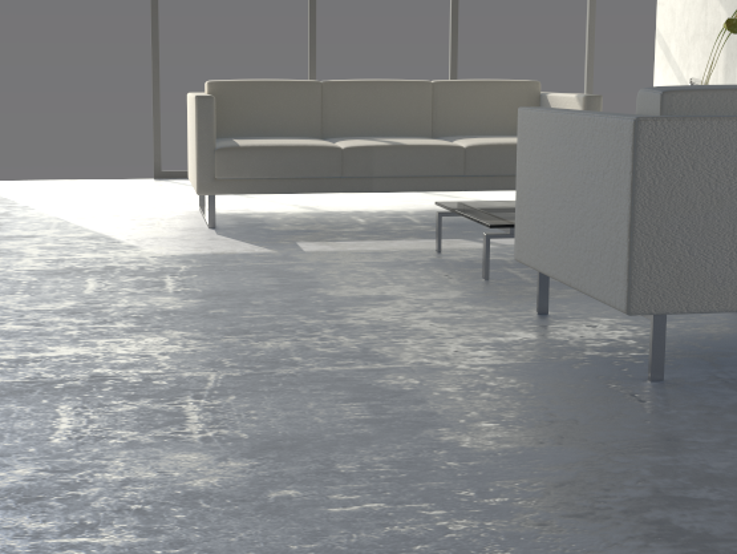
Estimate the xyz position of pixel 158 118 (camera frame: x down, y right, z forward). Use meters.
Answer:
(-1.03, -1.37, 7.59)

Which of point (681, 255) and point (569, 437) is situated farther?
point (681, 255)

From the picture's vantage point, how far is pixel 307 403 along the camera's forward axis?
2.48 meters

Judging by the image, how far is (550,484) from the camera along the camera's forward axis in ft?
6.61

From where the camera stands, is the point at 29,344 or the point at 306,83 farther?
the point at 306,83

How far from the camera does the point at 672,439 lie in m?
2.28

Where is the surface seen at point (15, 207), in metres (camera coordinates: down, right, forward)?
(-0.36, -1.82, 5.99)

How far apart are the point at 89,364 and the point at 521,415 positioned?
1.04 meters

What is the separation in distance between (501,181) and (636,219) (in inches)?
113

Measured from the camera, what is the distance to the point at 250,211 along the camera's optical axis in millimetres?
5887

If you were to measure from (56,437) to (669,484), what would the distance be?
3.68ft

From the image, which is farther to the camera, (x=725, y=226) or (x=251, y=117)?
(x=251, y=117)

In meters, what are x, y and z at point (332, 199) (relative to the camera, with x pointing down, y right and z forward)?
(-0.42, -0.20, 6.47)

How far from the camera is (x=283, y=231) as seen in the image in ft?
16.9

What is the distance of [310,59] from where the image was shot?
25.3 feet

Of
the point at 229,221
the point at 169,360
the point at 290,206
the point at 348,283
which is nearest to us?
the point at 169,360

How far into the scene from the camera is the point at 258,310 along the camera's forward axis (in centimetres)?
345

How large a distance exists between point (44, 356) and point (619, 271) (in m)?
1.38

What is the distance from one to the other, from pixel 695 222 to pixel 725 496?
83 centimetres

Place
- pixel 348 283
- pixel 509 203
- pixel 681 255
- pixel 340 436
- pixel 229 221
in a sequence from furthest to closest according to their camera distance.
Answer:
pixel 229 221 → pixel 509 203 → pixel 348 283 → pixel 681 255 → pixel 340 436

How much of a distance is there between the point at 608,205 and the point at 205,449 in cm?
112

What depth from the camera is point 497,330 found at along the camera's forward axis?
3212 millimetres

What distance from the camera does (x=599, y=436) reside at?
2.29 m
